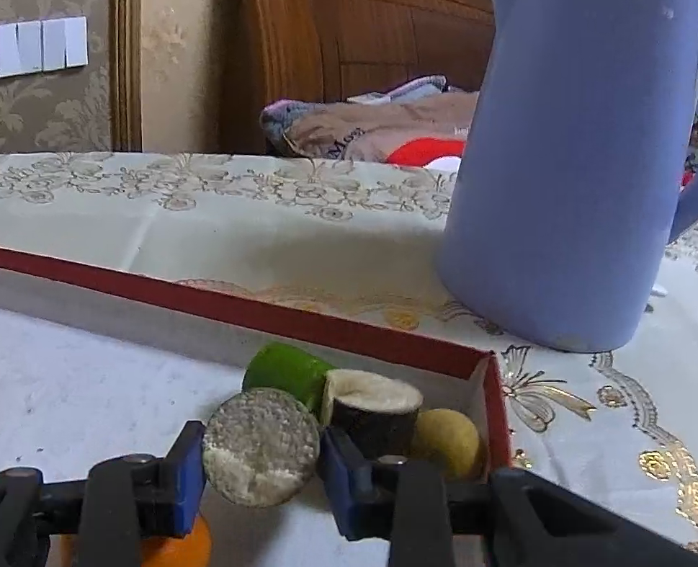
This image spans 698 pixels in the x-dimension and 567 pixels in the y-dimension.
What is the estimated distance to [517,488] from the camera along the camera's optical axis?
8.4 cm

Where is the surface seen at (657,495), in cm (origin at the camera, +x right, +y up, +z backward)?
(14.2, -9.1, -19.9)

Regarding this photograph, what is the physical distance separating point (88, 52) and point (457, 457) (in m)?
0.925

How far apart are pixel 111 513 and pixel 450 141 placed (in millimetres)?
1092

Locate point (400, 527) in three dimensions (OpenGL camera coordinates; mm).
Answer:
(9, -36, -73)

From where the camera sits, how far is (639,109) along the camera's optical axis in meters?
0.245

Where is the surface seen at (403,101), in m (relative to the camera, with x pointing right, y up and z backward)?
(0.151, 0.467, -1.330)

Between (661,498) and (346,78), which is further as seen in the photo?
(346,78)

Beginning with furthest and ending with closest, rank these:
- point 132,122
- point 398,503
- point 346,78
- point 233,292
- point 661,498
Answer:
point 346,78 > point 132,122 > point 233,292 > point 661,498 > point 398,503

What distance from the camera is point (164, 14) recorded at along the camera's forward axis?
36.57 inches

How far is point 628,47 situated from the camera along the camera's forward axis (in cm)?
23.3

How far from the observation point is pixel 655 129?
0.821 ft

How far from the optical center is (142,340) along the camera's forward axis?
23.6 centimetres

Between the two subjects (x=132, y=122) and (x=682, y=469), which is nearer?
(x=682, y=469)

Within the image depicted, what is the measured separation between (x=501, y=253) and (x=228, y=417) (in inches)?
8.46

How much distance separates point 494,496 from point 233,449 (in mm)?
66

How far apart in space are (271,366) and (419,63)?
1.489 metres

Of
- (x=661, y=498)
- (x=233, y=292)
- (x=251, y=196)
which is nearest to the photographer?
(x=661, y=498)

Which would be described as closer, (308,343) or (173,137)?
(308,343)

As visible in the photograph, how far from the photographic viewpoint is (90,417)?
194 millimetres

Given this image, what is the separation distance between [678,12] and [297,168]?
1.214 feet

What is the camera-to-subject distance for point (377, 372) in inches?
8.82

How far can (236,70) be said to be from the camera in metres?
1.071
